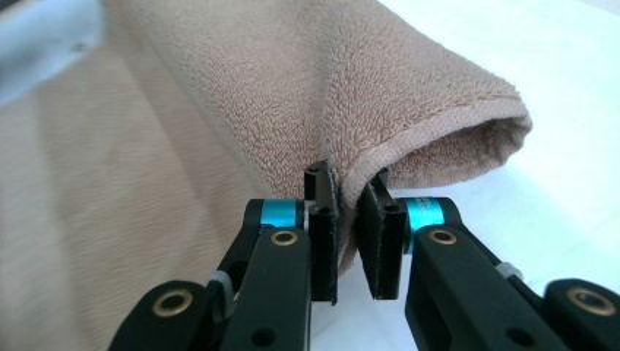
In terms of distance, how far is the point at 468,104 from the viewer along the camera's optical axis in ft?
0.31

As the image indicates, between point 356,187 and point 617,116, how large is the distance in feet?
0.59

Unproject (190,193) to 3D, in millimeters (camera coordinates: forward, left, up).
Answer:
(212, 79, -12)

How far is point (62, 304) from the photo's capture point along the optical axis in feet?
0.64

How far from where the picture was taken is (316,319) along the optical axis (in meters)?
0.16

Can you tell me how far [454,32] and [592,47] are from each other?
8.3 centimetres

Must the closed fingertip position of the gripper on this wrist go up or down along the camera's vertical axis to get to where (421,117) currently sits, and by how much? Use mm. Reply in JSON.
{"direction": "up", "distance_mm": 24}

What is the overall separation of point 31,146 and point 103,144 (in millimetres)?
80

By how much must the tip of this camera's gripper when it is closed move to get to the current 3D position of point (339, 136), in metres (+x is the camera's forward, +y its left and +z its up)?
(-0.009, -0.001, 0.019)

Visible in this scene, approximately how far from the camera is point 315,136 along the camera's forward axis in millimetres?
131

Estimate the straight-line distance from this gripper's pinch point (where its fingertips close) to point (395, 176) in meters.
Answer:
0.06

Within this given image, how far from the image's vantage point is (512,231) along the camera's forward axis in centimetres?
15.7

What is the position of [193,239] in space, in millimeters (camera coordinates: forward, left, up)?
(195, 71, -39)

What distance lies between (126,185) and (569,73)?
0.30m

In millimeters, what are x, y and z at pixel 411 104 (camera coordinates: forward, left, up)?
(99, -32, 22)

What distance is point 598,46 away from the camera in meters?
0.20

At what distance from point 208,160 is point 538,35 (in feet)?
0.79

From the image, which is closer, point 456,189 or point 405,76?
point 405,76

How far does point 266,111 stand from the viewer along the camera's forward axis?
14.6 centimetres

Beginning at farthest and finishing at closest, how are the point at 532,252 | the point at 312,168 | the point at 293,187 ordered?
the point at 532,252 → the point at 293,187 → the point at 312,168

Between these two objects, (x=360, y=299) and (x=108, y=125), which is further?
(x=108, y=125)

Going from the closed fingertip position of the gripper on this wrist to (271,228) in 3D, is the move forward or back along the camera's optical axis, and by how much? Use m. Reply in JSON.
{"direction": "back", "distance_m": 0.039}

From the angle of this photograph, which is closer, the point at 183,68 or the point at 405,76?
the point at 405,76

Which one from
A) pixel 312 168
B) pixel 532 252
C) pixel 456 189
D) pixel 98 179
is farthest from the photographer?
pixel 98 179

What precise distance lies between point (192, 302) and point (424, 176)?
0.13 m

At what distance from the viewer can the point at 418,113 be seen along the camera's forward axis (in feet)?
0.32

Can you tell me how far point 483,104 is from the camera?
0.10 m
